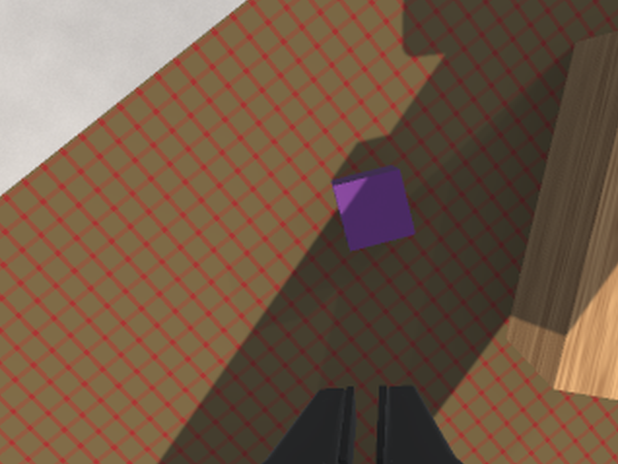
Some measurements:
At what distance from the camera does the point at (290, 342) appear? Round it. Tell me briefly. Close to 32 cm.
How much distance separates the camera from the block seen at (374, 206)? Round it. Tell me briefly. Around 28 cm.
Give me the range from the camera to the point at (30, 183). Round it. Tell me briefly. Roughly 30 cm from the viewpoint.
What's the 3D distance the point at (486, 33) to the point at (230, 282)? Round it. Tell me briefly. Approximately 15 cm.
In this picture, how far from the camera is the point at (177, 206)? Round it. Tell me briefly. Estimated at 31 cm.
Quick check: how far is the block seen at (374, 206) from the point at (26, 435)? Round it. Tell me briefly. Estimated: 17 cm.
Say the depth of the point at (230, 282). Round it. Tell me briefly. The depth is 31 cm.
